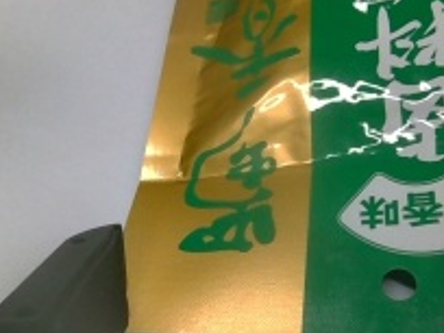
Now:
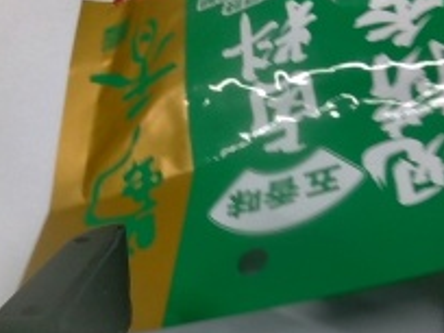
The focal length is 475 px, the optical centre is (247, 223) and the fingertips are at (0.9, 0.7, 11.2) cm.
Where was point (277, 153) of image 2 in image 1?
[413, 160]
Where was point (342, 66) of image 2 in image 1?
out of view
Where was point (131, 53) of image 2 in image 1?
[242, 30]
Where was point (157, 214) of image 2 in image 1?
[274, 206]
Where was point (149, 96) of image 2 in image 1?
[263, 78]
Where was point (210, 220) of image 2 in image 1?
[339, 225]
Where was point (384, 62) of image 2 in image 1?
out of view
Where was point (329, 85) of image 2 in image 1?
out of view
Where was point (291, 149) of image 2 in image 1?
[430, 158]
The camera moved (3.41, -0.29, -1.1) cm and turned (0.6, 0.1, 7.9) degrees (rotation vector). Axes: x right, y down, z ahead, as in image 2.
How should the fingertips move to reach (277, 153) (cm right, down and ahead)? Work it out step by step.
Same point in image 1: (413, 160)
Lens distortion: small
With the camera's turn undone = (413, 160) rotated by (-0.6, -0.1, -7.9) degrees = (402, 143)
Parallax in x = 402 - 277 = 125 px
Pixels from centre = 402 - 247 = 155 px
Depth = (focal length · move right - pixels from centre · move ahead) / parallax = (475 · 3.41 - 155 · (-1.1)) / 125 = (1619.75 - (-170.5)) / 125 = 1790.25 / 125 = 14.3 cm
Right of the camera = (x - centre x) · depth / focal length = (277 - 247) · 14.3 / 475 = 0.9 cm
Down from the camera = (y - centre y) · depth / focal length = (153 - 223) · 14.3 / 475 = -2.1 cm
Offset = (right, down, depth) - fingertips = (0.9, -2.1, 14.3) - (0.9, 0.7, 11.2) = (0.0, -2.8, 3.1) cm
If I closed now, would that point be between the fingertips? no
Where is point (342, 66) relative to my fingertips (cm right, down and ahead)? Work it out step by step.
Same point in image 1: out of view, so can't triangulate
Depth ≈ 13.4 cm
Right of the camera = (x - centre x) · depth / focal length = (342 - 247) · 13.4 / 475 = 2.7 cm
Down from the camera = (y - centre y) · depth / focal length = (66 - 223) · 13.4 / 475 = -4.4 cm
Offset = (right, down, depth) - fingertips = (2.7, -4.4, 13.4) - (0.9, 0.7, 11.2) = (1.8, -5.1, 2.2) cm
If I closed now, would that point be between the fingertips? no
